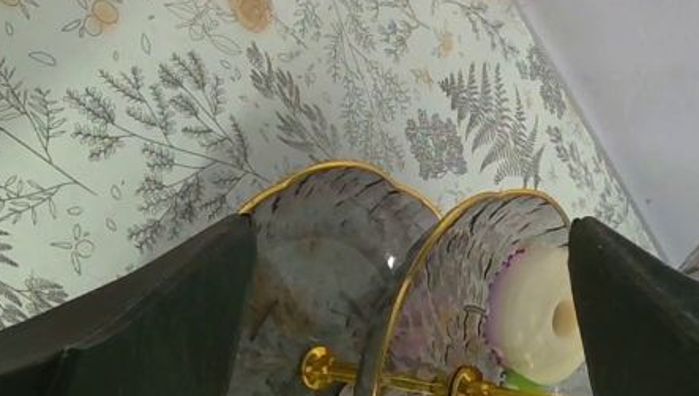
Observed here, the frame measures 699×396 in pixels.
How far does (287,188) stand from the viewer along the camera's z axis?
1.220 ft

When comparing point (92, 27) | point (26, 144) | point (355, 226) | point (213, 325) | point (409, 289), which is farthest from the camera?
point (355, 226)

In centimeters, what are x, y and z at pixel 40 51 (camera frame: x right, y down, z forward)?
(-13.8, -6.6, 31.5)

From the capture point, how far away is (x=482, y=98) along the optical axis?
21.73 inches

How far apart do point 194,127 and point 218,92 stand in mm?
25

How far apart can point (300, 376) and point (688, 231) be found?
578 mm

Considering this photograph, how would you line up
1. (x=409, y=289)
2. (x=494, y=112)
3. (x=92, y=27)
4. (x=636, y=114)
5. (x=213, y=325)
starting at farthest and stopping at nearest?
(x=636, y=114) → (x=494, y=112) → (x=92, y=27) → (x=409, y=289) → (x=213, y=325)

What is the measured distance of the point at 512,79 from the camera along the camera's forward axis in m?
0.585

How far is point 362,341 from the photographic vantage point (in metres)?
0.439

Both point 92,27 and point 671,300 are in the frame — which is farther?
point 92,27

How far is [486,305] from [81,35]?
0.762 ft

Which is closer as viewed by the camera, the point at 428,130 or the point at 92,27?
the point at 92,27

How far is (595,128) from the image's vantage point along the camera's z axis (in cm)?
69.5

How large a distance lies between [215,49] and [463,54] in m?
0.232

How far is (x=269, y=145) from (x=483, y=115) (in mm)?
221

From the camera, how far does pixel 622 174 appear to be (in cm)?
73.8

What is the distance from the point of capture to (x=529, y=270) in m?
0.327

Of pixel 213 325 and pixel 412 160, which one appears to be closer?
pixel 213 325

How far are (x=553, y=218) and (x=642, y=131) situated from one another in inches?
16.01

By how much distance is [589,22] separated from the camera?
60.7cm

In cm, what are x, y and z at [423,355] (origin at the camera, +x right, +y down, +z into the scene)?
(3.5, 7.2, 31.6)

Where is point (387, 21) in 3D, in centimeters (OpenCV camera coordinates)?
(2.8, -12.6, 47.7)

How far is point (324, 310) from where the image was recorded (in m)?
0.420
